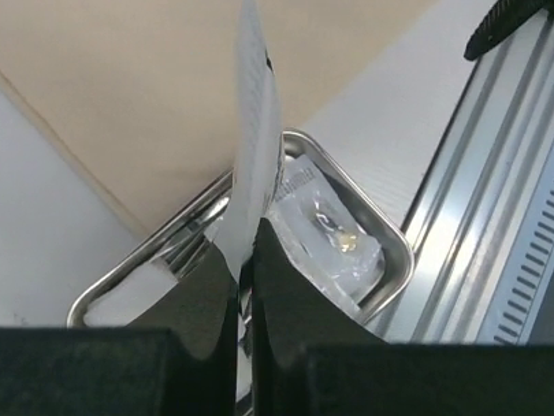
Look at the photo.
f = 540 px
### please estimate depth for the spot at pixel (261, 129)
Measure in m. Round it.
0.12

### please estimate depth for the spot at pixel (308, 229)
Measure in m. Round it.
0.43

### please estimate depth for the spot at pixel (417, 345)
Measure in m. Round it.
0.04

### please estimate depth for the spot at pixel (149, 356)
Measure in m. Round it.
0.03

